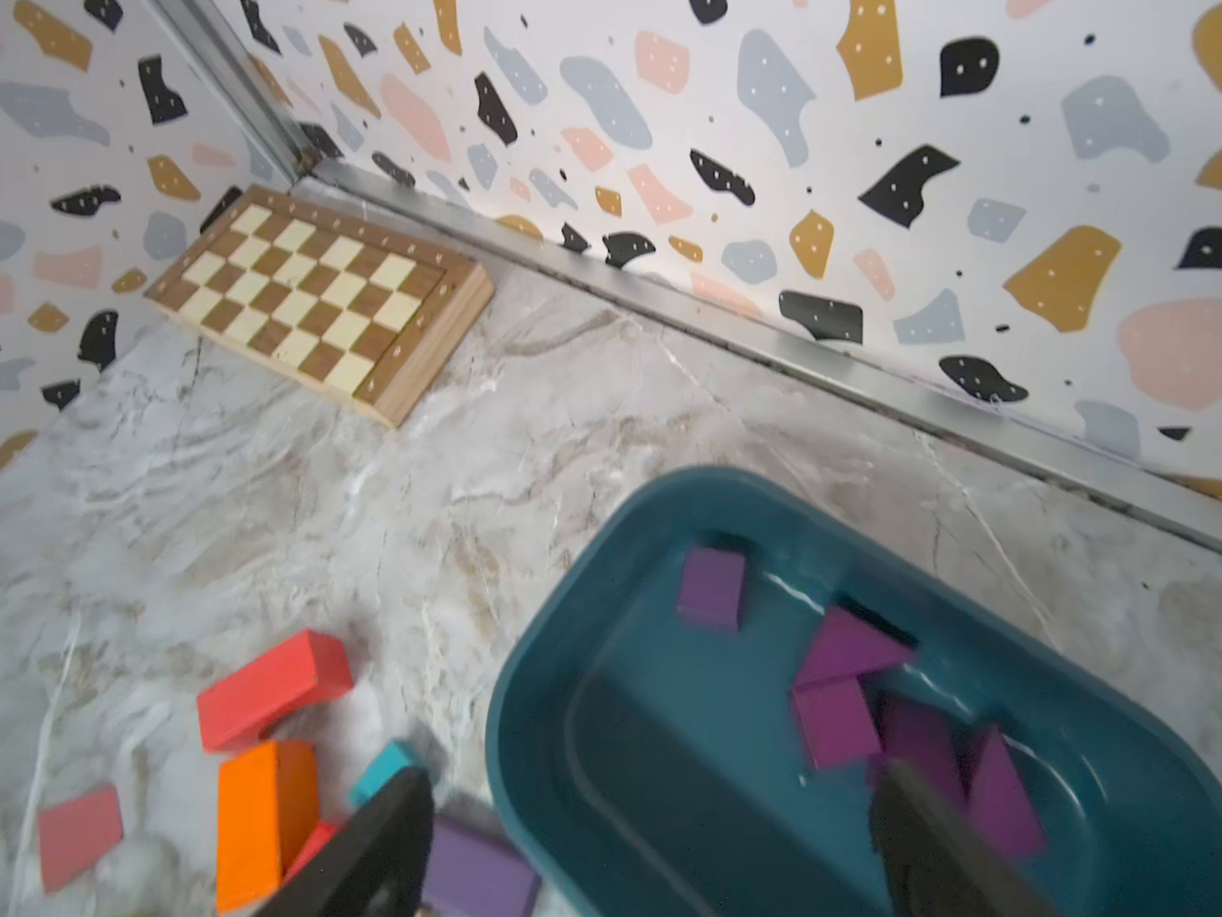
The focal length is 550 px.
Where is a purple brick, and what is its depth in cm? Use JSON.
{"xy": [712, 569], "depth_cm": 26.2}
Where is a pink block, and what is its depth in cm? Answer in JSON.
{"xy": [831, 706], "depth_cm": 23.0}
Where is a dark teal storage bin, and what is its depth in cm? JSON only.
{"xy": [669, 812], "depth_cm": 24.7}
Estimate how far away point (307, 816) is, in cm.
26.2
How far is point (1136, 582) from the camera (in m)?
0.264
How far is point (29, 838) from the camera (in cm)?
28.3
